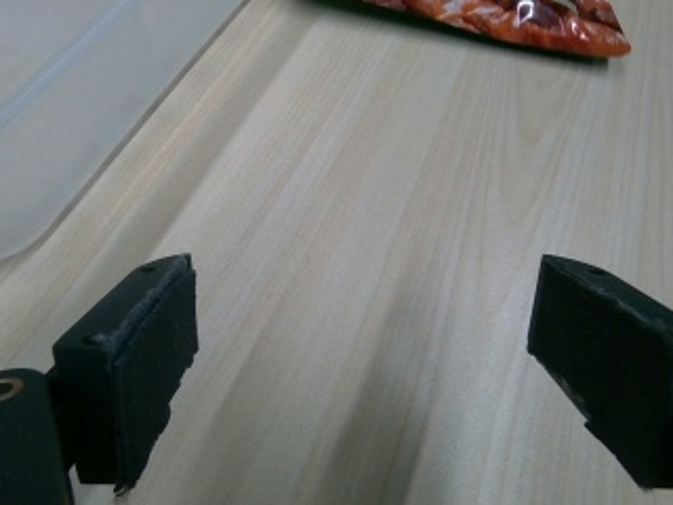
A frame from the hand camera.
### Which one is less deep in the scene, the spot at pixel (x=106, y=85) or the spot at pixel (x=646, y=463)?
The spot at pixel (x=646, y=463)

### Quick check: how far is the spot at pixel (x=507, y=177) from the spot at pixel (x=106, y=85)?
14.2 cm

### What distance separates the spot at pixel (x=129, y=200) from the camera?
14.7 cm

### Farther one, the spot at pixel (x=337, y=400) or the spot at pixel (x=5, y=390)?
The spot at pixel (x=337, y=400)

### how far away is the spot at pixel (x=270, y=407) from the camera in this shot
12.5 cm

